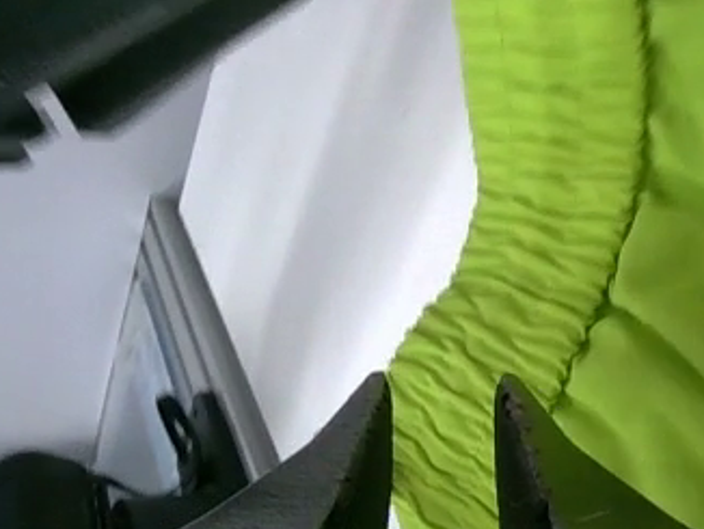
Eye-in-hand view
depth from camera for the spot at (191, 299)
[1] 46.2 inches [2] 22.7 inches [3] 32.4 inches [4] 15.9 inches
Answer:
[2]
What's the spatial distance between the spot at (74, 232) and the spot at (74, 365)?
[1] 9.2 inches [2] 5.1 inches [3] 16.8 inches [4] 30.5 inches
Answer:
[2]
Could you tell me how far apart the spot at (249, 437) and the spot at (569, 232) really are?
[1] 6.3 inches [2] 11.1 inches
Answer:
[2]
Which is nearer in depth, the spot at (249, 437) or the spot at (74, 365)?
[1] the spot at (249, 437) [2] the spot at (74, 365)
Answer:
[1]
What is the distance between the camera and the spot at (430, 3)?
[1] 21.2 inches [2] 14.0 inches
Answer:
[2]
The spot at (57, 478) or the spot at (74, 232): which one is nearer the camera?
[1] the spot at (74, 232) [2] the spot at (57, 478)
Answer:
[2]
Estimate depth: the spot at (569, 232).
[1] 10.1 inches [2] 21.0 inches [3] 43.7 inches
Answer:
[1]
